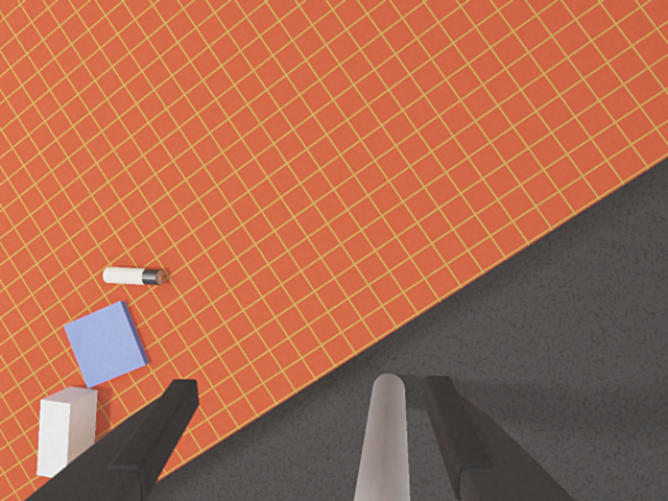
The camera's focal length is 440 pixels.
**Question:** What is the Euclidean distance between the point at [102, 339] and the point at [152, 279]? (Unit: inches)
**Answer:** 4.0 inches.

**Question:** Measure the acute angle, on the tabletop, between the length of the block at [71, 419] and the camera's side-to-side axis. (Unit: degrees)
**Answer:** 86°.

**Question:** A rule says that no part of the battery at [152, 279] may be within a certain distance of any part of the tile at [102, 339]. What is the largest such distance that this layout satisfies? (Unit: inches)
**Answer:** 0.8 inches.

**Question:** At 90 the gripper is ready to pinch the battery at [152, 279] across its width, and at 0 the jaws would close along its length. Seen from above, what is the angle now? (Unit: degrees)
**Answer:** 3°.

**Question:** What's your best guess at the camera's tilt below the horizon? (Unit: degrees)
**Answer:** 82°.

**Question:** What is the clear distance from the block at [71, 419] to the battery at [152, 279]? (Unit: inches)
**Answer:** 5.2 inches.

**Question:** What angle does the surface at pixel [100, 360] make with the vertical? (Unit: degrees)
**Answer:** 90°.

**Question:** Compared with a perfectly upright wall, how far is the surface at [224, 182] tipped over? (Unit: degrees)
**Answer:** 90°.

